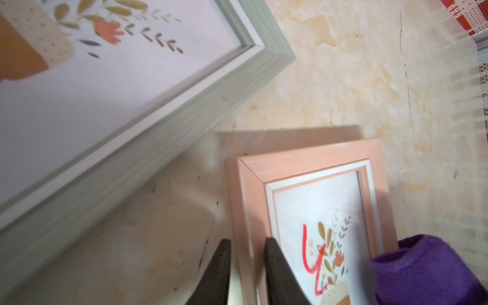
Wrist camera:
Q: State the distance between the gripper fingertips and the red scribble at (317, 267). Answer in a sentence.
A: The straight-line distance between the gripper tips and the red scribble at (317, 267) is 6.7 centimeters.
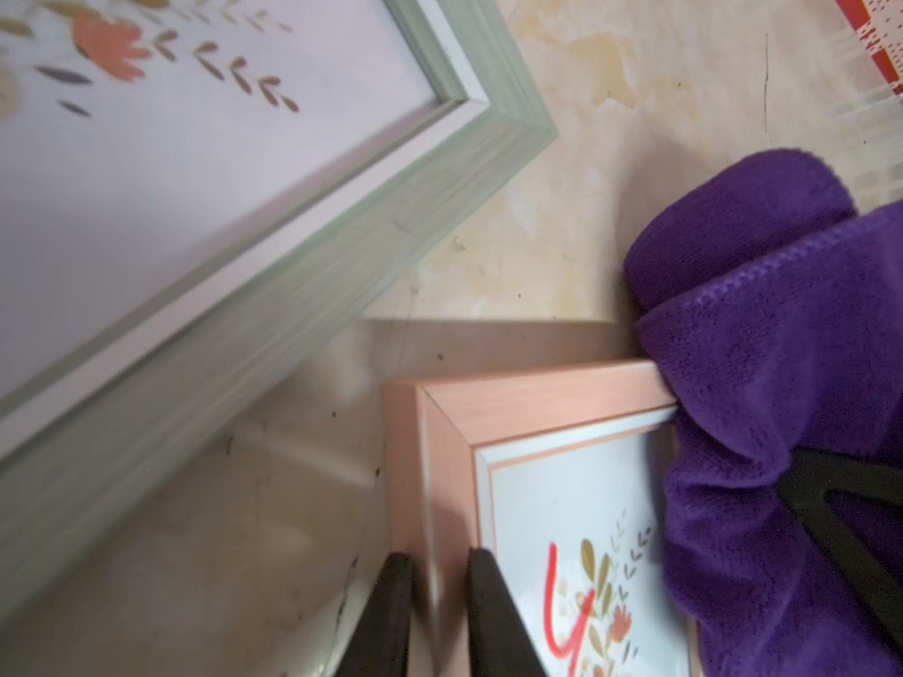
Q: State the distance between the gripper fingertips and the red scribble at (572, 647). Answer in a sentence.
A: The straight-line distance between the gripper tips and the red scribble at (572, 647) is 6.2 centimeters.
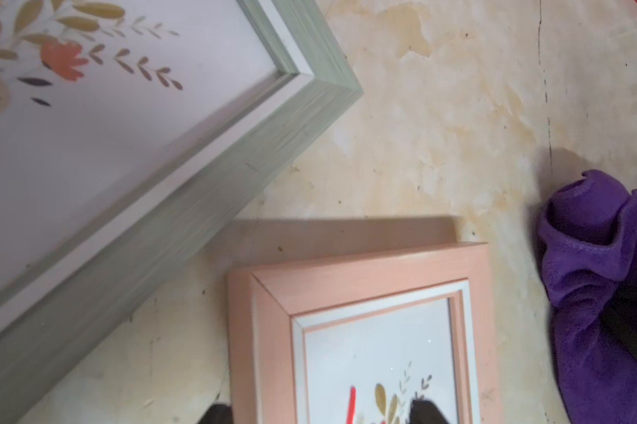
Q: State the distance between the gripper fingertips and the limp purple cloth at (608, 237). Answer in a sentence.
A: The straight-line distance between the gripper tips and the limp purple cloth at (608, 237) is 26.2 centimeters.
